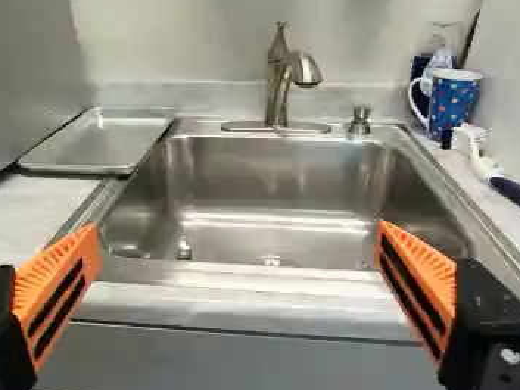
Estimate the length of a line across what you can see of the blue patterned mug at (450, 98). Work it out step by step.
Physical size ≈ 11.7 cm
Endpoints: (433, 71), (465, 120)
Size in pixels = sqrt((465 - 433)^2 + (120 - 71)^2) = 59 px
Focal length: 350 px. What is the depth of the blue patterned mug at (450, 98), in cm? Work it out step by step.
Distance = focal length * physical size / size in pixels = 350 * 11.7 / 59 = 69.4 cm
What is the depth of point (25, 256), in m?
0.45
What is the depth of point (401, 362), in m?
0.38
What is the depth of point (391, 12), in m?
0.74
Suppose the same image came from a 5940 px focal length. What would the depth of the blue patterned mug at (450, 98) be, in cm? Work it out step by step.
Distance = focal length * physical size / size in pixels = 5940 * 11.7 / 59 = 1177.9 cm
